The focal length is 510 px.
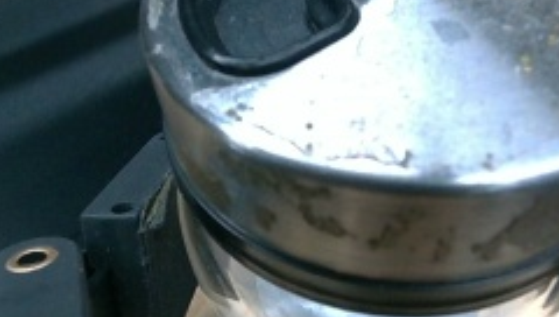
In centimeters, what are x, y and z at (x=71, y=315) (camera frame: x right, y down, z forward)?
(-2.5, 1.9, 6.4)

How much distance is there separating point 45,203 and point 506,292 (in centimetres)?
18.1

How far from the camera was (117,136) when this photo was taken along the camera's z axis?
0.735 ft

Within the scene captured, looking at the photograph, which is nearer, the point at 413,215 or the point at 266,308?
the point at 413,215

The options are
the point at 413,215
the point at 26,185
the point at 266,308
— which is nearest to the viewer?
the point at 413,215

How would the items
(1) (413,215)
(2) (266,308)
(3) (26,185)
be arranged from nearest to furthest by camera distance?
(1) (413,215)
(2) (266,308)
(3) (26,185)

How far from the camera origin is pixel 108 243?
0.263ft

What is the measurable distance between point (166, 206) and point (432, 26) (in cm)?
5.1

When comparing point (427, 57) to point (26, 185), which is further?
point (26, 185)

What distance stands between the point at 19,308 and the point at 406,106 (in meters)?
0.053

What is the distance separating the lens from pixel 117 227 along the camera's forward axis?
0.260 ft

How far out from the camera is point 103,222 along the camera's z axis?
0.079 metres

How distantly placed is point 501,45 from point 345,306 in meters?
0.039

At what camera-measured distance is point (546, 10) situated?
64 mm

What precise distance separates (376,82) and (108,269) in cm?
5.1

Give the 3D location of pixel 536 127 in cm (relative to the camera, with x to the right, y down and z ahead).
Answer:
(2.9, -0.4, 5.4)

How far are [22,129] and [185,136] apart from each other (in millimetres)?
192

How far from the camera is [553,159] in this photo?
5.1cm

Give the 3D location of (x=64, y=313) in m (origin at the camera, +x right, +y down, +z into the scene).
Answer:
(-0.026, 0.019, 0.064)

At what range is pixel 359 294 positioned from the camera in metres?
0.064

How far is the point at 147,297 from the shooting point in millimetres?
82

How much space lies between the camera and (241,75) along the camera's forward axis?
62 mm
